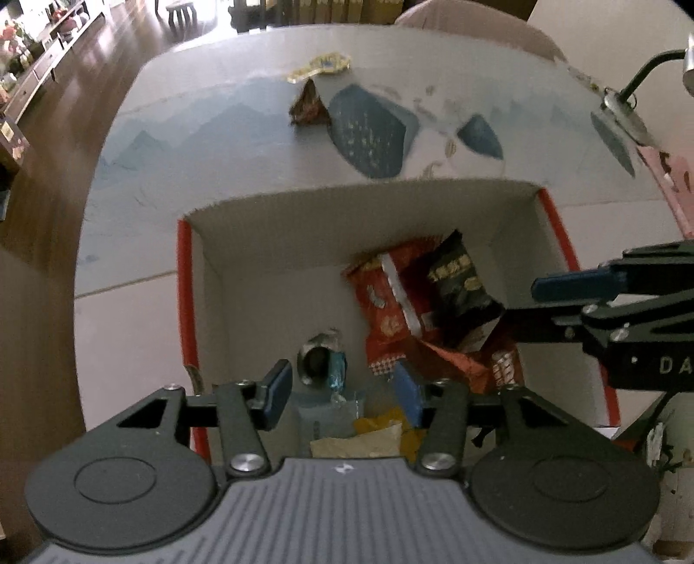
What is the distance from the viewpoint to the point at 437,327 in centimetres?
24.1

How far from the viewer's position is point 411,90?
410 millimetres

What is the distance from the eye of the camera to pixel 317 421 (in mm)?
240

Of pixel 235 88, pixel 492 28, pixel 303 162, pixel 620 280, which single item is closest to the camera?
pixel 620 280

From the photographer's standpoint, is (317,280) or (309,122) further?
(309,122)

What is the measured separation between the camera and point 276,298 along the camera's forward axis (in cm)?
27.7

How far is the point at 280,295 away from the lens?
0.279 metres

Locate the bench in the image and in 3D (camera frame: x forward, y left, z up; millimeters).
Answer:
(260,173), at (328, 89, 125)

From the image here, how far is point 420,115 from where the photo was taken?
390 millimetres

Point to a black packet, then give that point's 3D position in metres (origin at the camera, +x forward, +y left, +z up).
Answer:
[459, 286], at (0.227, -0.085, 0.003)

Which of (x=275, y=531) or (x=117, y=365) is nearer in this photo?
(x=275, y=531)

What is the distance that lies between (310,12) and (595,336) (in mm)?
2093

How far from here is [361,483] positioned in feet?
0.177

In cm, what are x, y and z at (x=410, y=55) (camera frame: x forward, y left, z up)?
(45.2, -11.7, 40.8)

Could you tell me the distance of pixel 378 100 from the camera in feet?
1.282

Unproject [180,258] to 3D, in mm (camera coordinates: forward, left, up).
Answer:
(174, 96, 18)

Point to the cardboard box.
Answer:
(207, 277)

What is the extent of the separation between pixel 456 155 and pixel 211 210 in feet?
1.025

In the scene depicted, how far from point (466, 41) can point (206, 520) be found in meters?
0.799

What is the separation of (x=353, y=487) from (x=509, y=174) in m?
0.429
